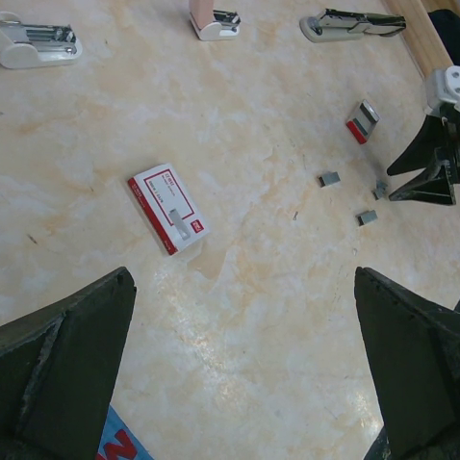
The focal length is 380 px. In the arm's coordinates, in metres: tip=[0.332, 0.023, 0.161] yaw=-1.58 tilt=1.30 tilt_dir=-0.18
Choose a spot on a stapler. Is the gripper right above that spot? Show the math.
Stapler: pixel (20, 45)
Going straight down, the gripper lands at: (136, 322)
Error right in the image ~ -0.112 m
Error up in the image ~ 0.176 m
Image right, in the arm's axes = (cos(yaw), sin(yaw)) = (cos(-1.58), sin(-1.58)) = (-0.009, -1.000)
Image up, in the arm's axes = (-sin(yaw), cos(yaw)) = (1.000, -0.009)
Move = error right * image right + error up * image up = -0.112 * (-0.009, -1.000) + 0.176 * (1.000, -0.009) = (0.177, 0.110) m
Target = tip + move = (0.332, 0.023) + (0.177, 0.110) = (0.509, 0.133) m
Distance to move = sqrt(0.177**2 + 0.110**2) = 0.208 m
Lined up (within 0.02 m)? 0.208 >= 0.02, so no
